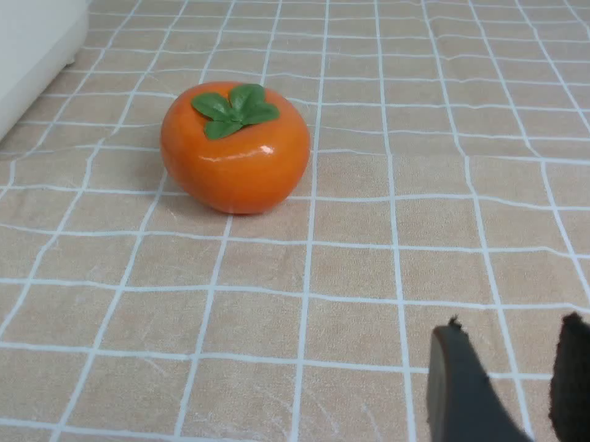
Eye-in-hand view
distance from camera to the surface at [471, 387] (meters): 0.088
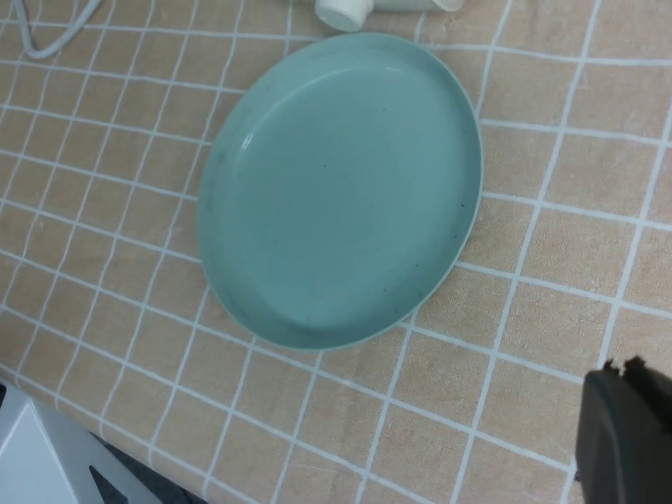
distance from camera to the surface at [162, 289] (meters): 0.439
